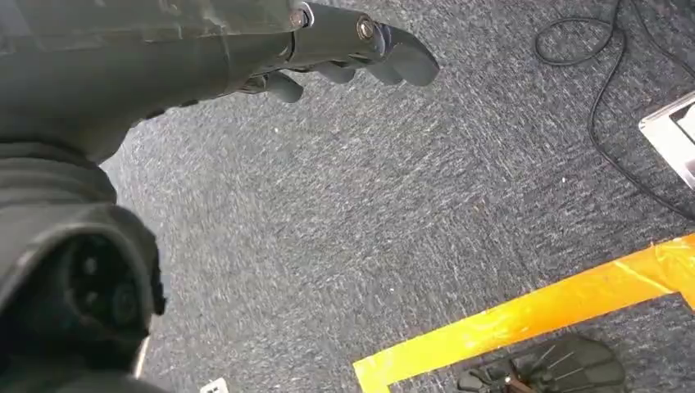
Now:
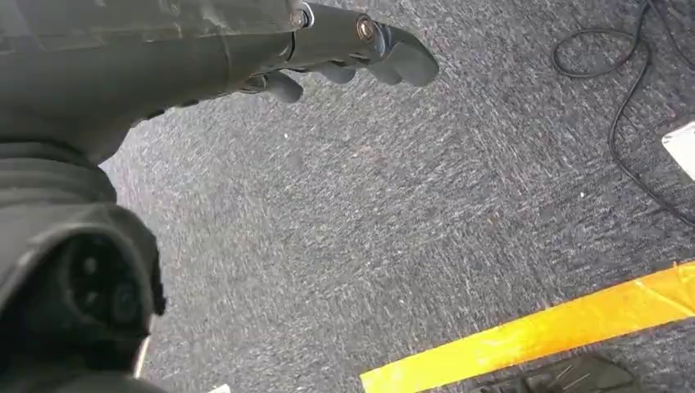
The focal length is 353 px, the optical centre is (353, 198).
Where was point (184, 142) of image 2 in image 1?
[176, 139]
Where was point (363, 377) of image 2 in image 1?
[356, 365]
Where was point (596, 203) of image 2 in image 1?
[577, 187]
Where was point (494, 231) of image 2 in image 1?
[480, 217]
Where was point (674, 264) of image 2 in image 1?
[651, 244]
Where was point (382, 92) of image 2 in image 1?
[369, 85]
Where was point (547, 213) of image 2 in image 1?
[531, 198]
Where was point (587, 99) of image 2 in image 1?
[567, 86]
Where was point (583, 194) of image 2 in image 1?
[565, 179]
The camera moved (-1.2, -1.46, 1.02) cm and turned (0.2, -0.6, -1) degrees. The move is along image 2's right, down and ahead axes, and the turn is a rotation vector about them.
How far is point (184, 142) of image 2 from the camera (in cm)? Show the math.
Same point in image 1: (176, 139)
Lens distortion: small
With the camera's turn undone = (176, 139) rotated by (-0.2, 0.6, 1) degrees = (182, 138)
Shift in y = 138 - 142 = -4 px, too small to triangulate
Depth ≈ 105.0 cm
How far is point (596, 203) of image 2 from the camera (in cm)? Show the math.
Same point in image 1: (577, 187)
Lens distortion: small
With the camera's turn undone = (577, 187) rotated by (-0.2, 0.6, 1) degrees = (582, 192)
Shift in x = 582 - 596 = -14 px
Pixels from centre = 582 - 353 = 229 px
Depth = (focal length · move right - pixels from centre · move ahead) / shift = (353 · (-1.2) - 229 · 1.02) / (-14) = (-423.6 - 233.58) / (-14) = -657.18 / (-14) = 46.9 cm
